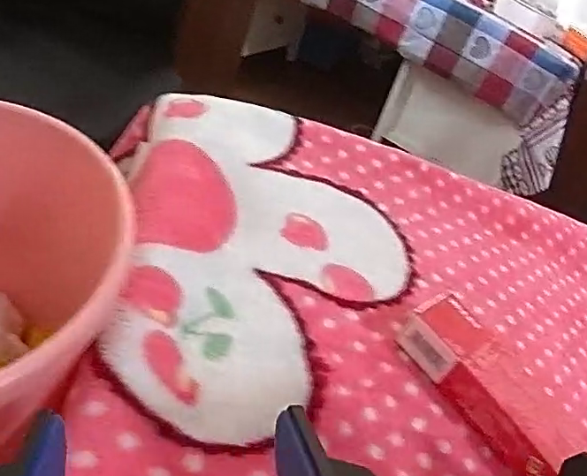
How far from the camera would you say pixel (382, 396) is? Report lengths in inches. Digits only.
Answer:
10.2
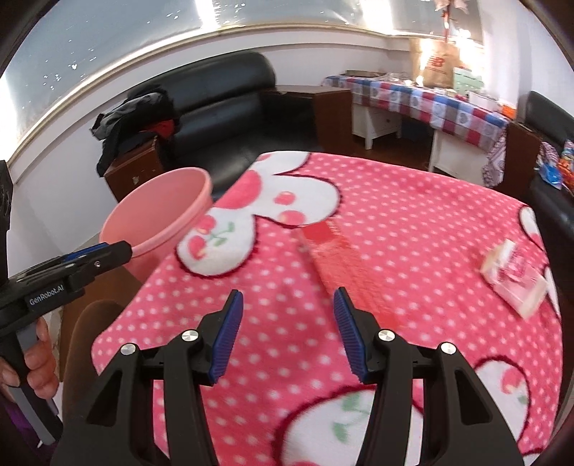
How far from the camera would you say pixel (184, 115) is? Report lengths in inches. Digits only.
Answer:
34.6
